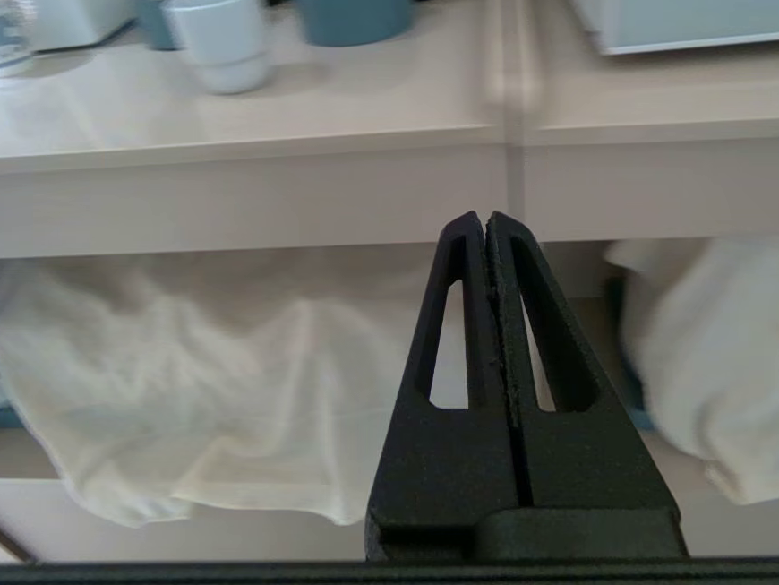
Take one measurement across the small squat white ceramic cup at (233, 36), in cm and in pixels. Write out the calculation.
True size: about 7.1 cm
Edge pixels: (181, 49), (267, 29)
Apparent size = sqrt((267 - 181)^2 + (49 - 29)^2) = 88 px
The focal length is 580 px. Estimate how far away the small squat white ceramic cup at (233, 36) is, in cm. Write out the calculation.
Distance from the camera = focal length * true size / apparent size = 580 * 7.1 / 88 = 46.8 cm
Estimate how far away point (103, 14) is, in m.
0.657
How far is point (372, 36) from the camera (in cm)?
55.8
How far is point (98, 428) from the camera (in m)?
0.794
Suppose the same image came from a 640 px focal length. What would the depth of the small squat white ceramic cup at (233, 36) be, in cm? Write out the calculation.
Distance from the camera = focal length * true size / apparent size = 640 * 7.1 / 88 = 51.6 cm
